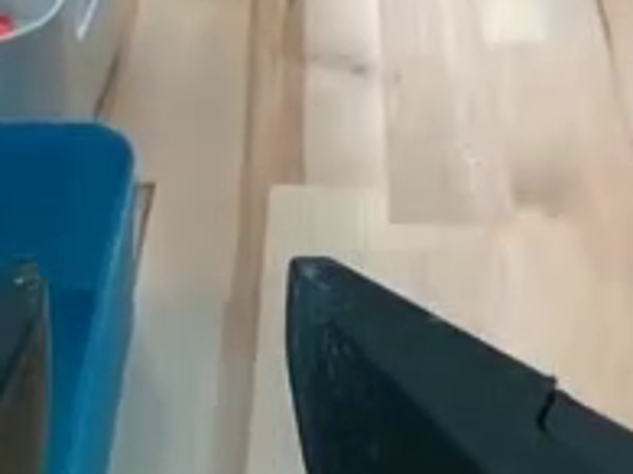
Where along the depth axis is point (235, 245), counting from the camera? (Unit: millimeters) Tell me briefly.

In camera coordinates, point (235, 245) has a depth of 386 mm.

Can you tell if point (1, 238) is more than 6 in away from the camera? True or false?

true

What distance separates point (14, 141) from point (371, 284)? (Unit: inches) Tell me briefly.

Measured point to point, point (14, 141) and point (371, 284) are 9.8 in apart.

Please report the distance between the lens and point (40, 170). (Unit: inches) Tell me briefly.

From the viewpoint of this photo, point (40, 170) is 13.2 in away.

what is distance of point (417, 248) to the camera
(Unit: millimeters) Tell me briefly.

Along the camera's viewing axis, point (417, 248) is 386 mm out.

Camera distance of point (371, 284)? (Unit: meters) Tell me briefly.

The z-distance from the camera to point (371, 284) is 0.103 m.

